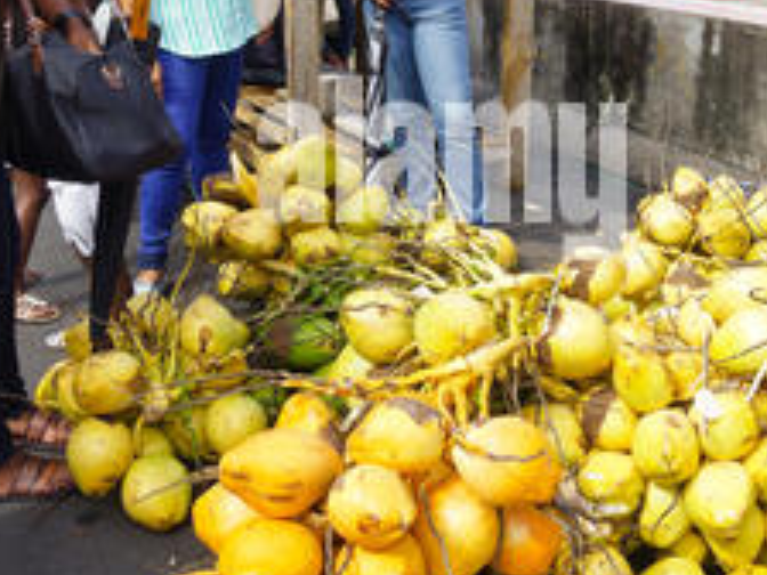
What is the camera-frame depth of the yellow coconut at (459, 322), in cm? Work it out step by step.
Opposite edges: (412, 328), (495, 328)
Physical size across the line of sight ≈ 18.6 cm
Apparent size = 495 - 412 = 83 px
Focal length ≈ 1010 px
Distance from the camera = focal length × physical size / apparent size = 1010 × 18.6 / 83 = 226.3 cm
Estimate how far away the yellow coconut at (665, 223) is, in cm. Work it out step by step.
Opposite edges: (636, 222), (695, 222)
Physical size across the line of sight ≈ 19.6 cm
Apparent size = 695 - 636 = 59 px
Distance from the camera = focal length × physical size / apparent size = 1010 × 19.6 / 59 = 335.5 cm
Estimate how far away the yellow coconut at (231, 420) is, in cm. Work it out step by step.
Opposite edges: (204, 439), (262, 403)
Physical size across the line of sight ≈ 18.8 cm
Apparent size = √((262 - 204)² + (439 - 403)²) = 68 px
Distance from the camera = focal length × physical size / apparent size = 1010 × 18.8 / 68 = 279.2 cm
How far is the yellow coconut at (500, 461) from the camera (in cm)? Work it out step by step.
Opposite edges: (451, 461), (562, 462)
Physical size across the line of sight ≈ 21.7 cm
Apparent size = √((562 - 451)² + (462 - 461)²) = 111 px
Distance from the camera = focal length × physical size / apparent size = 1010 × 21.7 / 111 = 197.5 cm
